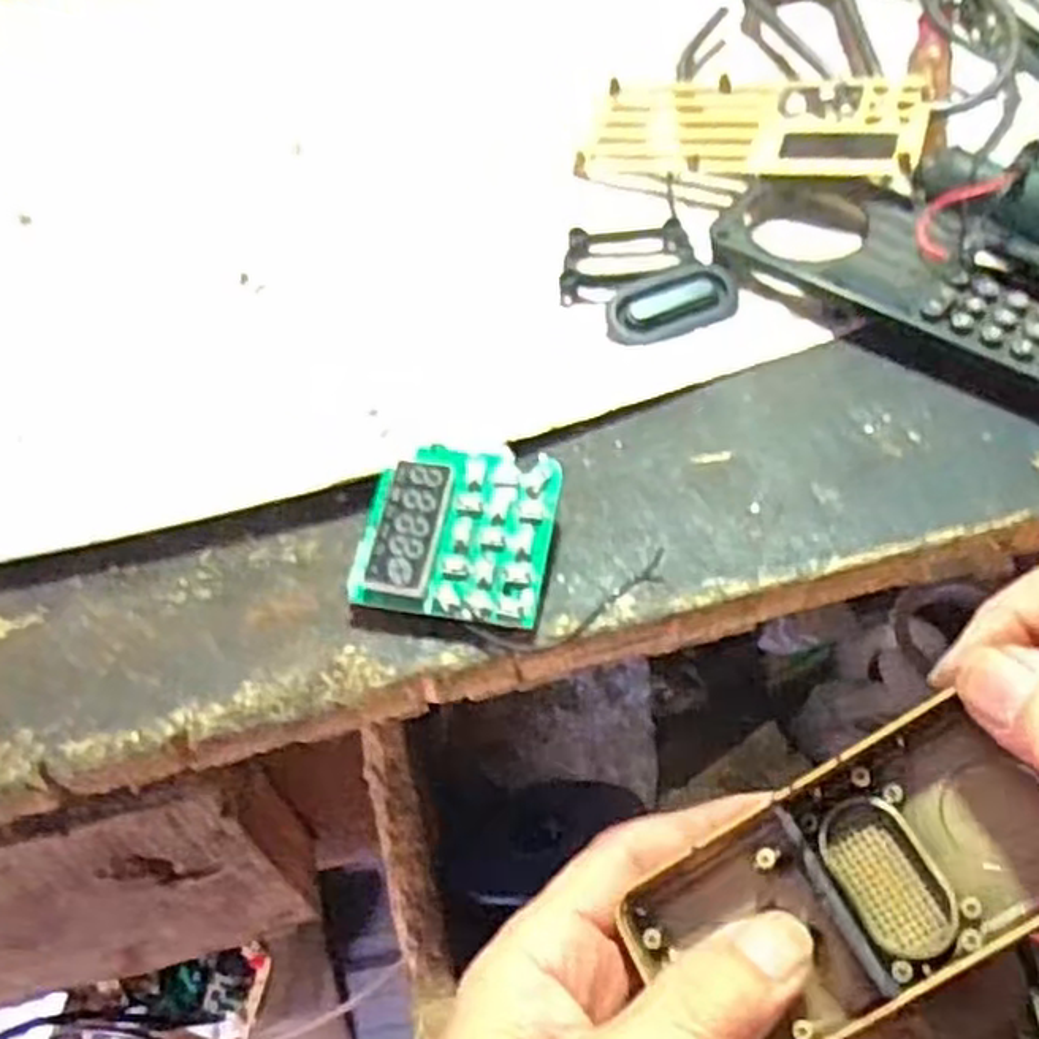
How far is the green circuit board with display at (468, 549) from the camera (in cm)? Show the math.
Endpoints: (366, 518), (552, 546)
Real span: about 4.5 cm
Apparent span = sqrt((552 - 366)^2 + (546 - 518)^2) = 188 px
Focal length: about 1040 px
Distance = focal length * real span / apparent span = 1040 * 4.5 / 188 = 24.9 cm
